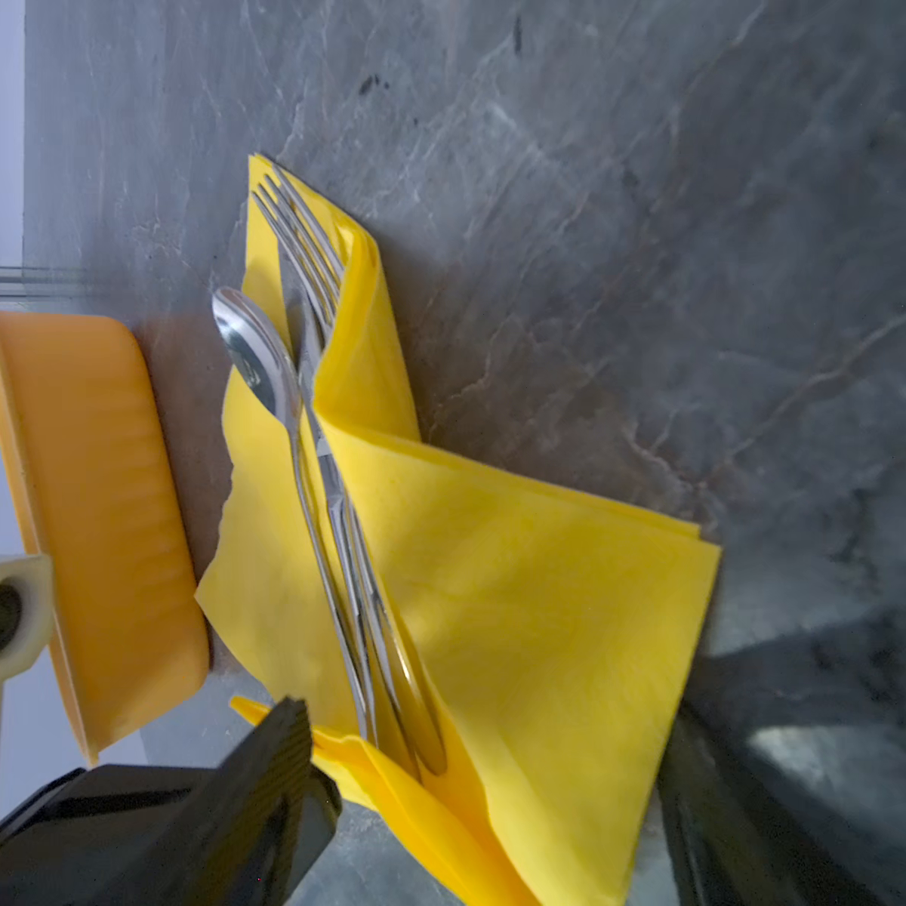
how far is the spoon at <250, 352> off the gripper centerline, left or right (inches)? 2.8 in to the left
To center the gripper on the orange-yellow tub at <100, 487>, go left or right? Left
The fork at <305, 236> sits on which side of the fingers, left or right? Left
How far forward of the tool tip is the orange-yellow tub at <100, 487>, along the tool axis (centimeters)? 16.5 cm
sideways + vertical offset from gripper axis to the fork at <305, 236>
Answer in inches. 1.9 in to the left / 2.7 in up
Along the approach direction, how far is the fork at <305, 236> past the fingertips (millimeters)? 98 mm
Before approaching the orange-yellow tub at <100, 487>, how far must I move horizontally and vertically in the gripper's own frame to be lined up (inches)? 7.7 in to the left / 2.1 in down
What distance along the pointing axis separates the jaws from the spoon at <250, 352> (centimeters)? 9.7 cm
